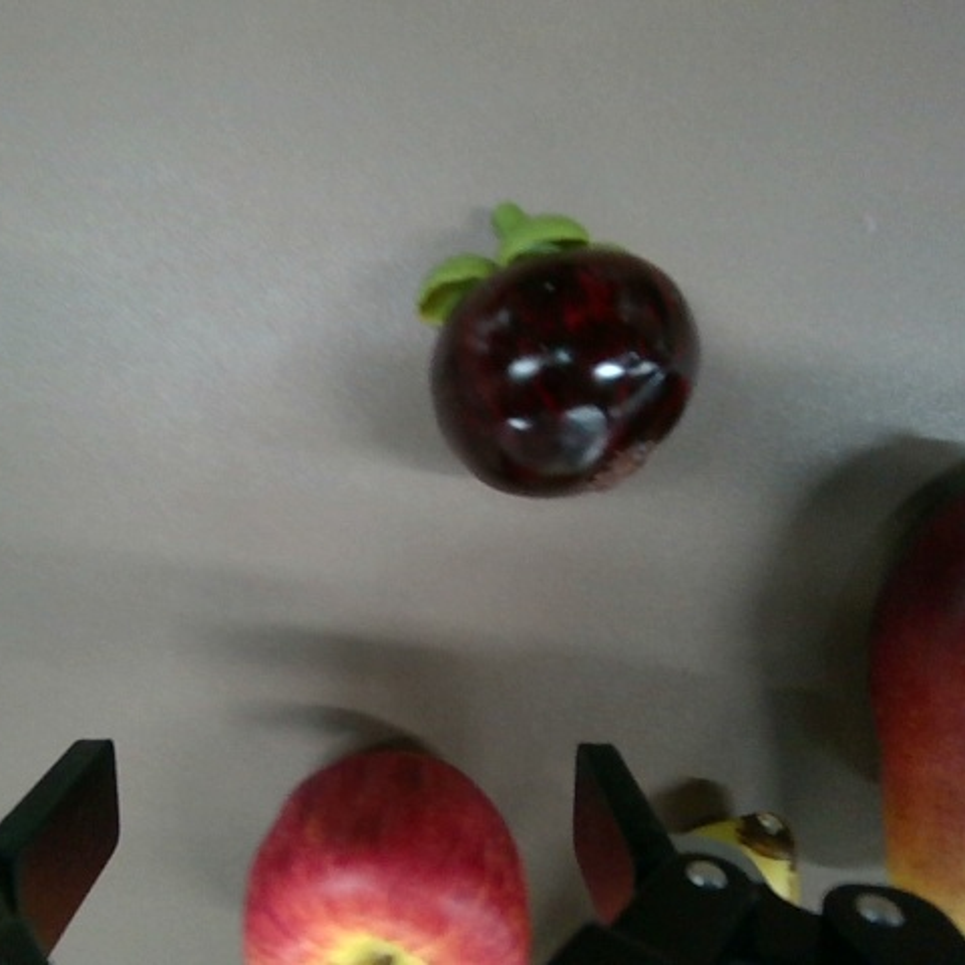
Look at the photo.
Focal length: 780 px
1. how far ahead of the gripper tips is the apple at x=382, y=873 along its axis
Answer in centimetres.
That'd be 0.8cm.
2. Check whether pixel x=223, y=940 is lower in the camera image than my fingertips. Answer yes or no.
Yes.
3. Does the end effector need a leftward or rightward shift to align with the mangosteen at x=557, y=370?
That's right.
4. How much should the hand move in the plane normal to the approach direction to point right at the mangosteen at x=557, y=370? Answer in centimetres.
It's 4.5cm to the right and 8.7cm up in the gripper's frame.
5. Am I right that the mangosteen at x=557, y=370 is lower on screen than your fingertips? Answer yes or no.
No.
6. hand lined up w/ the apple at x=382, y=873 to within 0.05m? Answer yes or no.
Yes
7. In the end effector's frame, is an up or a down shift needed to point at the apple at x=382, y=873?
In the tool frame, pointing straight at the apple at x=382, y=873 requires the gripper to move down.
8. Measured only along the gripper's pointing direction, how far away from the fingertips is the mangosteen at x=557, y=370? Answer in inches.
0.3in from the fingertips.
